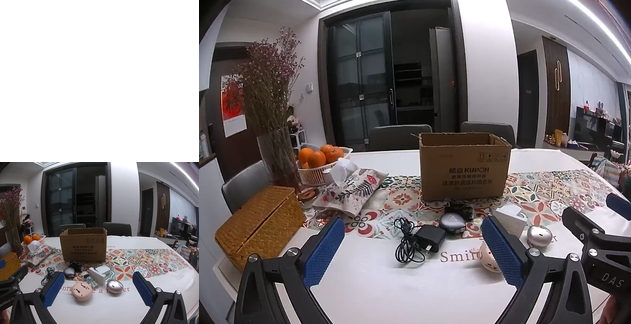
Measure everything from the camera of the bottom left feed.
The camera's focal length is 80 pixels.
What is the direct line distance between the pink round toy near <81, 291> and the open cardboard box near <83, 246>? I need it in centimeters. Roughly is fine.
=> 21
Of the silver egg-shaped case near <114, 286> and the grey rounded case near <69, 271>, is the latter farther from the camera?
=> Yes
camera to the fabric tissue pouch near <39, 253> distance pls
I need it in centimeters. Roughly is fine.
=> 39
